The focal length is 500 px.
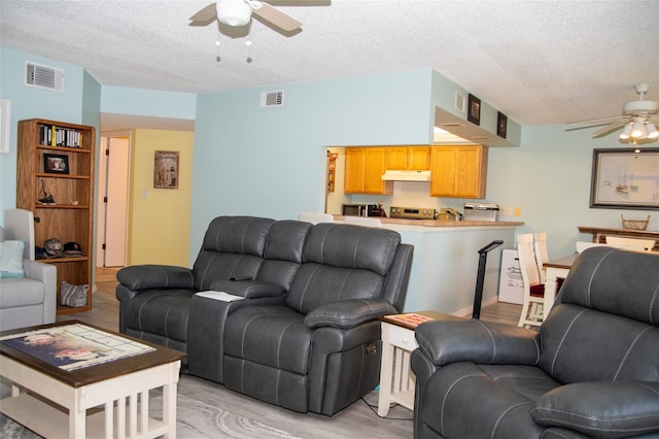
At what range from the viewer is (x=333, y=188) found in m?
8.14

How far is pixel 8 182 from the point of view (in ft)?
15.7

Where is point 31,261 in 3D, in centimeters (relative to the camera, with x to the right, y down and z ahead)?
(-250, 35, 416)

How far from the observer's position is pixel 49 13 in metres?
3.63

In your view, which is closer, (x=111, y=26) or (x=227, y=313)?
(x=227, y=313)

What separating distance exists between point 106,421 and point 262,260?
5.85 feet

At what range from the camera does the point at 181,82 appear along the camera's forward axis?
223 inches

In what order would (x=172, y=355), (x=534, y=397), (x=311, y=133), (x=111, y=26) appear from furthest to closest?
(x=311, y=133) → (x=111, y=26) → (x=172, y=355) → (x=534, y=397)

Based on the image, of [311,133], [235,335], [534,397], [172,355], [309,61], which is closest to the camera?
[534,397]

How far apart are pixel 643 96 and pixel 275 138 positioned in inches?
151

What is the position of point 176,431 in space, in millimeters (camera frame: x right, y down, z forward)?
(-802, 1109, 2596)

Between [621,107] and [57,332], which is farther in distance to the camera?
[621,107]

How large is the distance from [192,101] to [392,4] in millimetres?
3806

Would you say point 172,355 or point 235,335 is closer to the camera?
point 172,355

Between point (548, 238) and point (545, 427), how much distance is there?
19.9 ft

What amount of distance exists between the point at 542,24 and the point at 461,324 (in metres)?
2.17

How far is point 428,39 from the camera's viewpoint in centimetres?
374

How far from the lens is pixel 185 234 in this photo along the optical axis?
25.3 feet

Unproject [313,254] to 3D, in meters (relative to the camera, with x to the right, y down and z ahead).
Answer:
(-0.11, 0.25, 3.55)

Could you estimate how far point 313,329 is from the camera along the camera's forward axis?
9.30ft

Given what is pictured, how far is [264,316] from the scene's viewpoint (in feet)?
9.95

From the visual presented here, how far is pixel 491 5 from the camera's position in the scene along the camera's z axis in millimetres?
3047

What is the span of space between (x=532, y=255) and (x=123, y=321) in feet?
13.5
